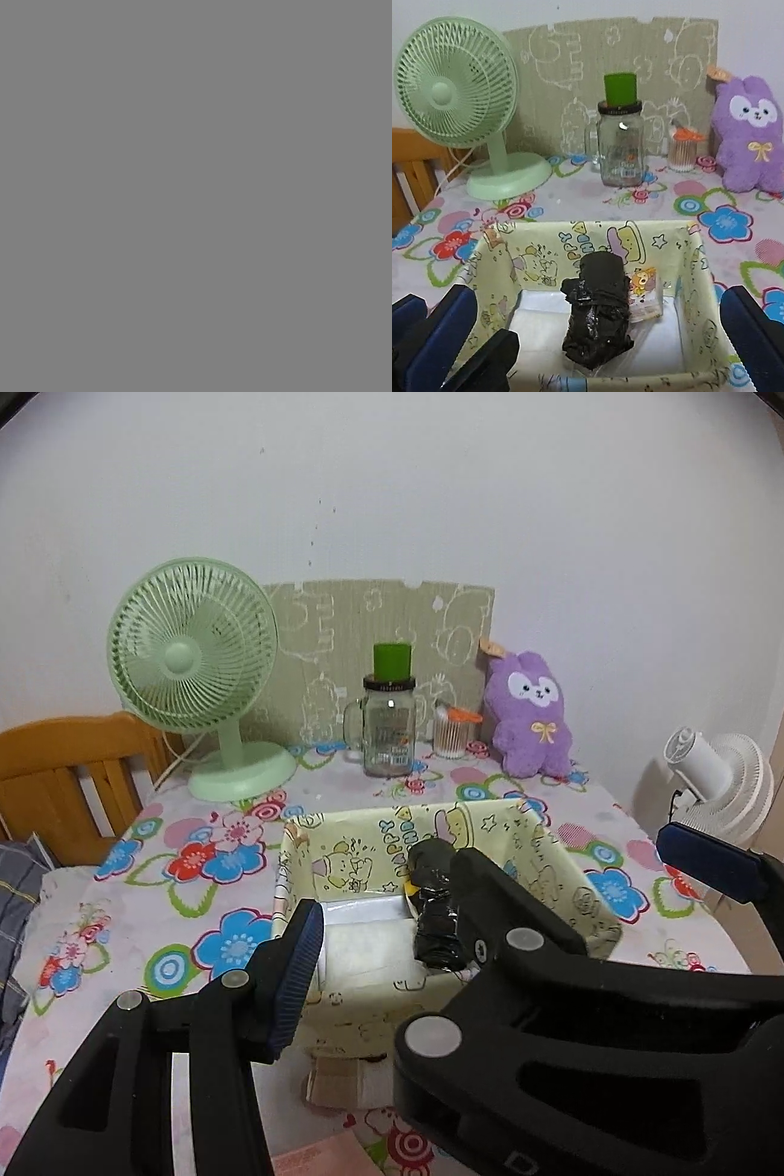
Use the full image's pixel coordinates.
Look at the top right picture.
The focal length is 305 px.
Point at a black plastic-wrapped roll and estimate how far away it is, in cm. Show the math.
Position in the image: (598, 309)
Opposite edges: (570, 312), (629, 308)
Size in the image = √((629 − 570)² + (312 − 308)²) = 59 px
Physical size ≈ 4.4 cm
Distance = focal length × physical size / size in the image = 305 × 4.4 / 59 = 22.7 cm
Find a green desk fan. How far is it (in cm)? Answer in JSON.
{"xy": [462, 102], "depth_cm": 38.5}
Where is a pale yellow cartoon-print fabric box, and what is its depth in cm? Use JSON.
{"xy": [551, 254], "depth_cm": 28.2}
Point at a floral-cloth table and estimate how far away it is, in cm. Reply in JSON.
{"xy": [773, 259], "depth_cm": 33.0}
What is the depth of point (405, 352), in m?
0.065
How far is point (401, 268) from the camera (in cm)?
37.2
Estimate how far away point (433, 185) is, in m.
0.733
